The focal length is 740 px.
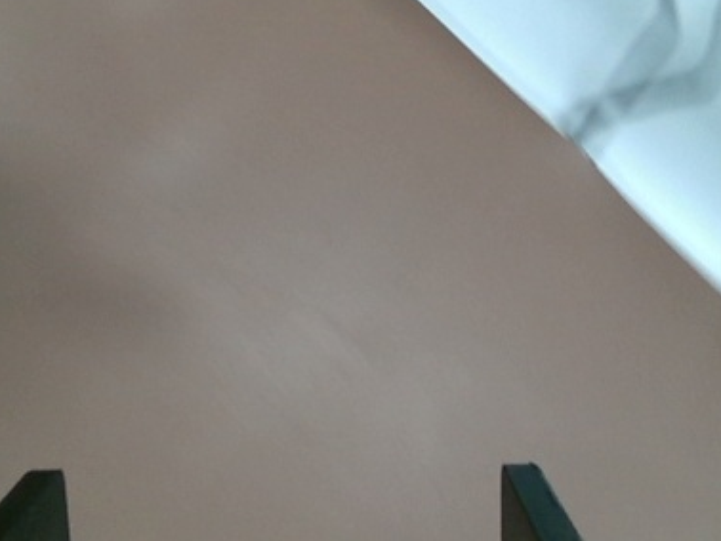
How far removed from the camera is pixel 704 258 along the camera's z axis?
59.5 centimetres

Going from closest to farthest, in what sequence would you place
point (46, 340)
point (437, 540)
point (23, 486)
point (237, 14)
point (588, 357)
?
point (23, 486) < point (46, 340) < point (237, 14) < point (437, 540) < point (588, 357)

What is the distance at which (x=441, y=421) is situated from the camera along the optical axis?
1.726 ft

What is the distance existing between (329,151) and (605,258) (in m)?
0.229

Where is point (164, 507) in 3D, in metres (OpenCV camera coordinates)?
(-0.123, 0.148, 0.470)

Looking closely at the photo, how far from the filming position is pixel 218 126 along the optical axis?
47.1 cm

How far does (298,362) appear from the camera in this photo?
0.493 meters

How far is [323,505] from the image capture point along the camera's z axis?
19.75 inches

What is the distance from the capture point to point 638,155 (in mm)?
572

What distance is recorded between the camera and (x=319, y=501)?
50.1 centimetres

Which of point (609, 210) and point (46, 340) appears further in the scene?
point (609, 210)

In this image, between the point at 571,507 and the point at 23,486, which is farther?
the point at 571,507

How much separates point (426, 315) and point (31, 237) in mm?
263

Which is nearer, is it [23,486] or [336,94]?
[23,486]

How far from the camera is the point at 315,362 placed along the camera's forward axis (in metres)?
0.497

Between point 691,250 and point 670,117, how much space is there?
0.355ft

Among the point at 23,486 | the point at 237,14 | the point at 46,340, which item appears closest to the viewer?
the point at 23,486

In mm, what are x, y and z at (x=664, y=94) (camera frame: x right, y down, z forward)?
(229, -133, 554)

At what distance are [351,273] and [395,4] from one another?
191 mm

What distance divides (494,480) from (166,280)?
0.271 m

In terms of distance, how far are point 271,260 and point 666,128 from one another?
1.050 feet

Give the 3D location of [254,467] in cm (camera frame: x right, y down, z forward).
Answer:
(-6.9, 12.7, 48.7)

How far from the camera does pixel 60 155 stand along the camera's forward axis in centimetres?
44.2
